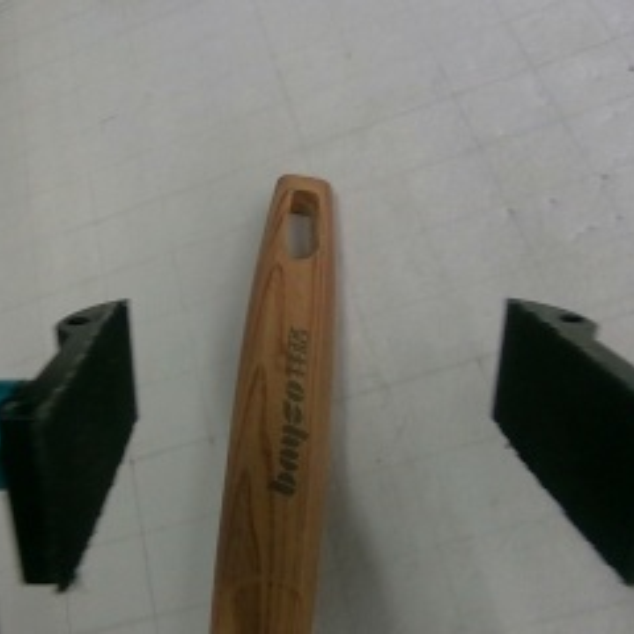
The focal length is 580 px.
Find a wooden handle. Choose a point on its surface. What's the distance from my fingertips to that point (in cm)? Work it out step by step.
Where the fingertips would meet: pixel (301, 349), depth: about 11.2 cm
Wooden handle: pixel (270, 534), depth: about 12.4 cm
Ahead = object depth - fingertip depth = 12.4 - 11.2 = 1.2 cm
Right of the fingertips: about -0.6 cm
Down from the fingertips: about 4.1 cm
Distance = sqrt(ahead^2 + right^2 + down^2) = sqrt(1.2^2 + (-0.6)^2 + 4.1^2) = 4.3 cm
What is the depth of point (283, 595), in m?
0.120
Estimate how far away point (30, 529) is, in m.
0.068
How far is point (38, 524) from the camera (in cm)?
6.7
